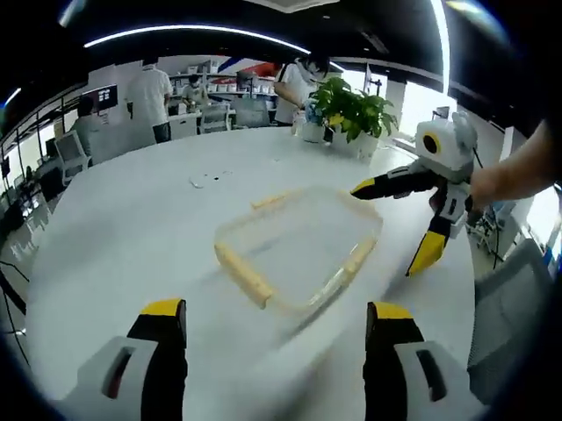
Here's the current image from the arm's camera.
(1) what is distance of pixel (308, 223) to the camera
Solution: Approximately 30.3 centimeters.
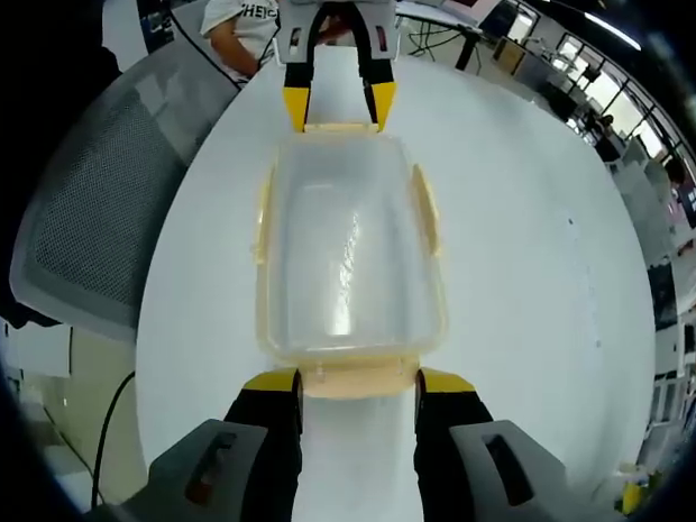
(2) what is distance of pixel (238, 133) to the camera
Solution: Approximately 27.4 centimeters.
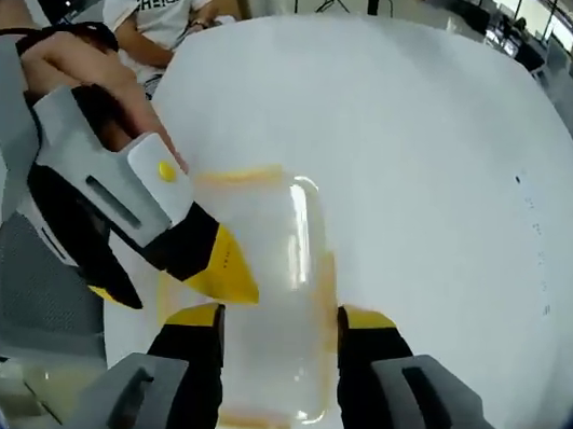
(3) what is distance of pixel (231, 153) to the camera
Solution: Approximately 25.7 centimeters.
